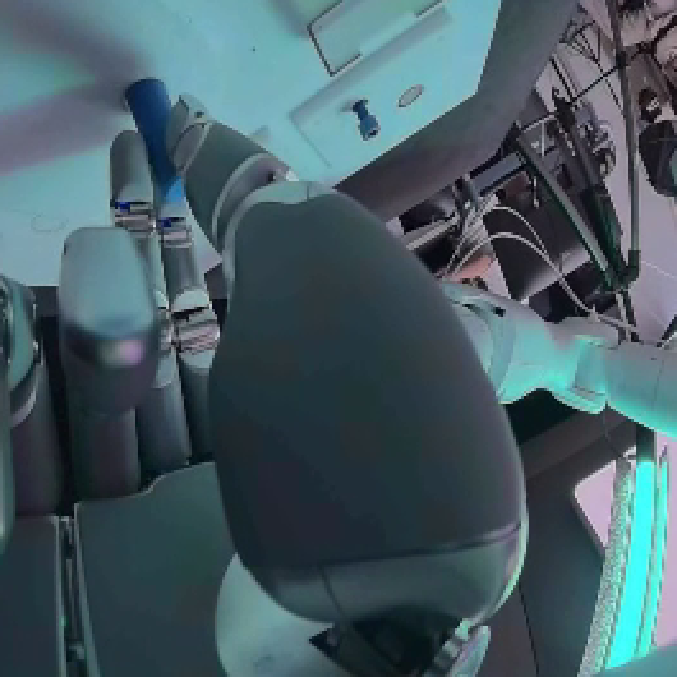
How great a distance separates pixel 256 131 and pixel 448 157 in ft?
1.352

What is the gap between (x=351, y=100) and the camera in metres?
0.200

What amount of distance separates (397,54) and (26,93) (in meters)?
0.195

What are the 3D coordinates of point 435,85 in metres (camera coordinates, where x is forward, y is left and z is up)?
(0.249, -0.088, 0.159)

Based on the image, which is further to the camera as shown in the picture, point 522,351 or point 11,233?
point 522,351

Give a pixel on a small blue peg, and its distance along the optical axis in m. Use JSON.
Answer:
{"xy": [152, 118], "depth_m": 0.106}

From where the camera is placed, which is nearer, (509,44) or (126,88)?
(126,88)

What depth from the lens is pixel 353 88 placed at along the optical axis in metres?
0.187

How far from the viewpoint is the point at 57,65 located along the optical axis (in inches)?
2.97

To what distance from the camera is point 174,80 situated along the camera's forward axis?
0.389 feet

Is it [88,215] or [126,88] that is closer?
[126,88]

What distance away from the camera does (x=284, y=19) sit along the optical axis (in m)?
0.121

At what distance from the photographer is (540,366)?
45.9 cm

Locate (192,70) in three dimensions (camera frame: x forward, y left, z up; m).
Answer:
(0.119, 0.060, 0.092)

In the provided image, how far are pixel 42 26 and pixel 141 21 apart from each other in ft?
0.119

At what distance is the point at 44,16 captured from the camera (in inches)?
2.29

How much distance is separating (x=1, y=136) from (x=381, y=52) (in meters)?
0.201

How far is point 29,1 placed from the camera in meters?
0.051
